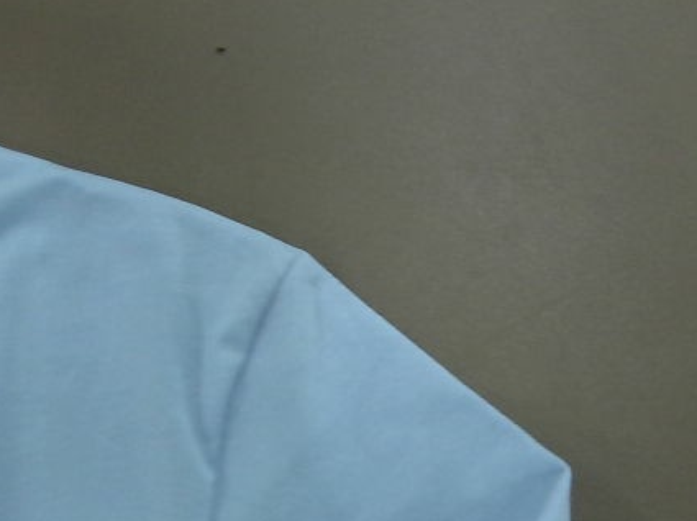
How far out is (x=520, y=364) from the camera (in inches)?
9.88

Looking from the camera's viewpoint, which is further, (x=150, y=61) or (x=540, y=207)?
(x=150, y=61)

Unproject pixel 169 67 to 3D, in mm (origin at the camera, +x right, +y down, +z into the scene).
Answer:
(-74, -80, 325)

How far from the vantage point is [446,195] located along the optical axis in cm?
28.4

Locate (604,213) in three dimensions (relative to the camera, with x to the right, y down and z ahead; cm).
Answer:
(9.4, -1.7, 27.4)

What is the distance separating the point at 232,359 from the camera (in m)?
0.26

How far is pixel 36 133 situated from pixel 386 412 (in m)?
0.18

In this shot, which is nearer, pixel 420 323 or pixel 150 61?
pixel 420 323

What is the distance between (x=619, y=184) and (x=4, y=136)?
24.3 cm

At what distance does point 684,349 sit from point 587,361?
3.3cm

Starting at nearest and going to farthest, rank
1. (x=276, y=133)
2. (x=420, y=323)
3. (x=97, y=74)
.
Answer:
(x=420, y=323)
(x=276, y=133)
(x=97, y=74)

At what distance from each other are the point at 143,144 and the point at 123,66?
4.3cm

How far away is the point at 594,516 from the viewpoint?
226 millimetres

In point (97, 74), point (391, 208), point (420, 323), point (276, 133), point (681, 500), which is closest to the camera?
point (681, 500)

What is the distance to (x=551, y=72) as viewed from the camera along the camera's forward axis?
306mm

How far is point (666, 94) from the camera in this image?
0.30m

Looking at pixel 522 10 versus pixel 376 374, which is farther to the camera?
pixel 522 10

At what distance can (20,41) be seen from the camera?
1.114 feet

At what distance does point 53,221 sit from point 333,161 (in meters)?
0.11

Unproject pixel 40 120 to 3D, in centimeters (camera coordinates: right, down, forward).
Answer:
(-12.5, -5.7, 31.9)

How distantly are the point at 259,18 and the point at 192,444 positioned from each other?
0.607ft

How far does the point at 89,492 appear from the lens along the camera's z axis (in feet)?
0.80

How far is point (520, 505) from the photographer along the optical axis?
22.3 cm
